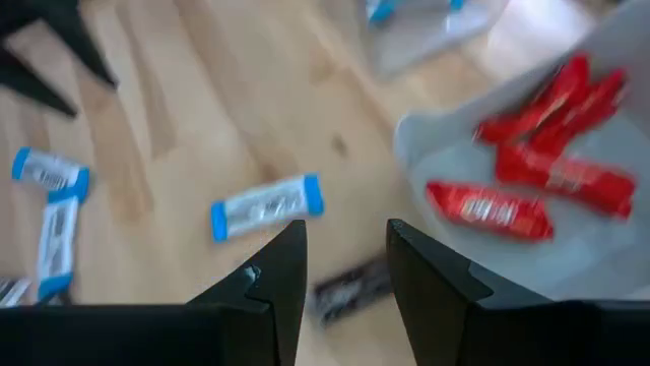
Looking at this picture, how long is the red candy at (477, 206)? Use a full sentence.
The object referred to as the red candy at (477, 206) is roughly 84 millimetres long.
